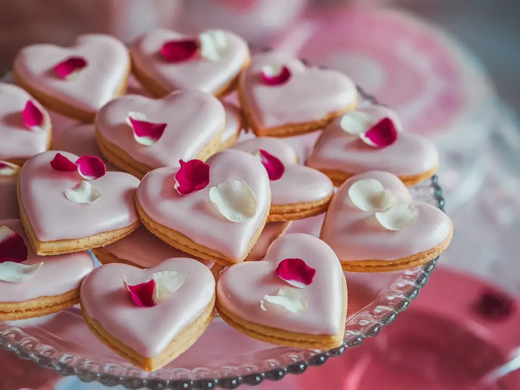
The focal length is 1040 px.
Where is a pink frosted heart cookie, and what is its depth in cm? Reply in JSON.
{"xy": [149, 309], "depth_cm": 47.4}
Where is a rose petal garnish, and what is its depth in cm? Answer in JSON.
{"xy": [370, 195], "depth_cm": 52.2}
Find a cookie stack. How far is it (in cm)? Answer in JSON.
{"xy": [174, 193], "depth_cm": 50.4}
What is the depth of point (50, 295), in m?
0.488
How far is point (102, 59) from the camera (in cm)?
59.8
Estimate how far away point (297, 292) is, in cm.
48.1
